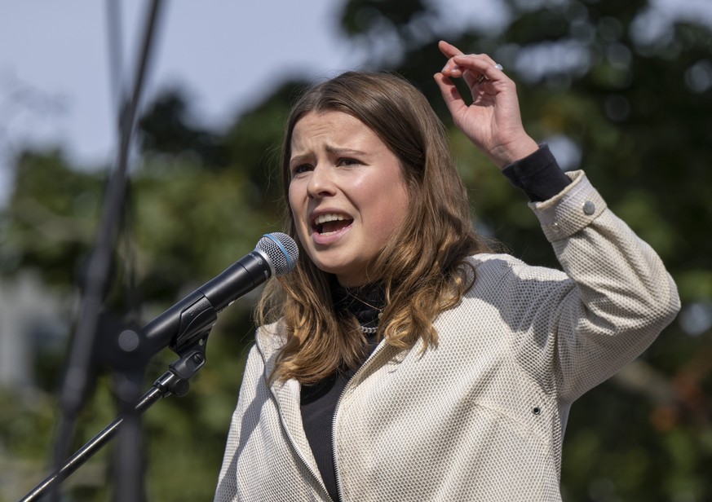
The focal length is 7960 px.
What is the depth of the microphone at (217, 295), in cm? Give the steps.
Edge pixels: (148, 351), (294, 240)
Physical span parallel to the image plane ≈ 20.7 cm
Span in the image = √((294 − 148)² + (351 − 240)²) = 183 px
Depth = focal length × physical span / span in the image = 7960 × 20.7 / 183 = 900.4 cm
